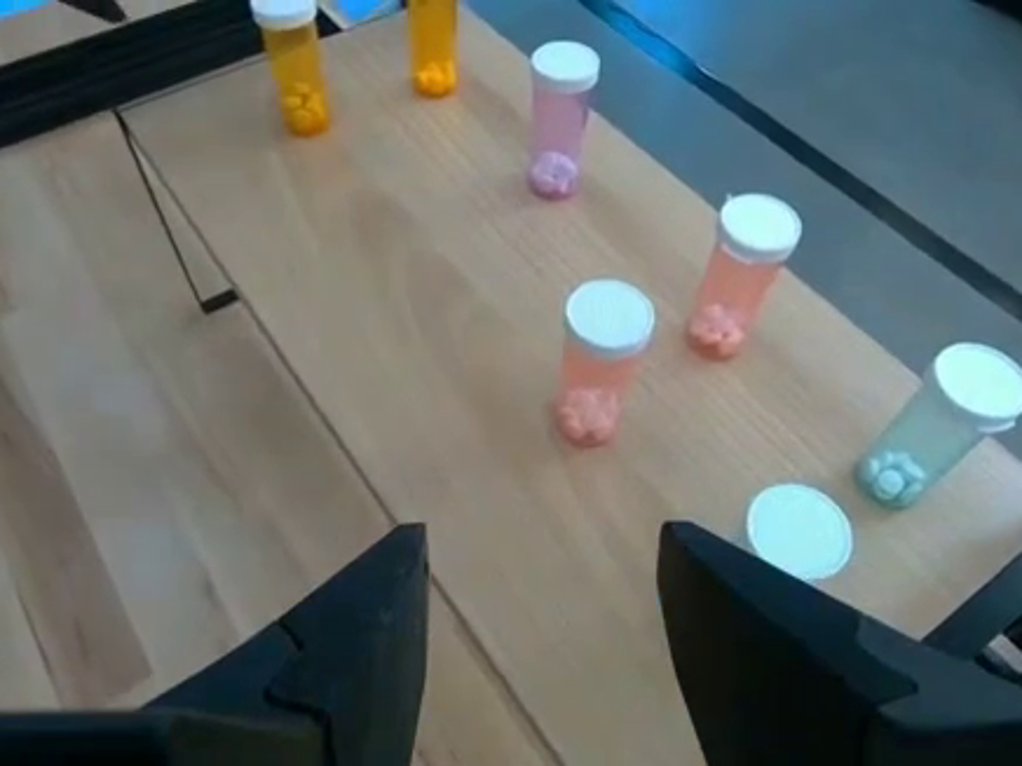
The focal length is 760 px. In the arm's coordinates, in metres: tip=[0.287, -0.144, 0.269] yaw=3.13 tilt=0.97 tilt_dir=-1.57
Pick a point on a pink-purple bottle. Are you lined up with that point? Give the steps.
Pink-purple bottle: pixel (561, 118)
Going straight down, the gripper lands at: (525, 751)
Error right in the image ≈ 0.018 m
Error up in the image ≈ 0.233 m
Image right, in the arm's axes = (cos(yaw), sin(yaw)) = (cos(3.13), sin(3.13)) = (-1.000, 0.012)
Image up, in the arm's axes = (-sin(yaw), cos(yaw)) = (-0.012, -1.000)
Move = error right × image right + error up × image up = 0.018 × (-1.000, 0.012) + 0.233 × (-0.012, -1.000) = (-0.021, -0.233) m
Target = tip + move = (0.287, -0.144) + (-0.021, -0.233) = (0.266, -0.377) m
Distance to move = √((-0.021)² + (-0.233)²) = 0.234 m
Lined up (within 0.02 m)? 0.234 ≥ 0.02, so no
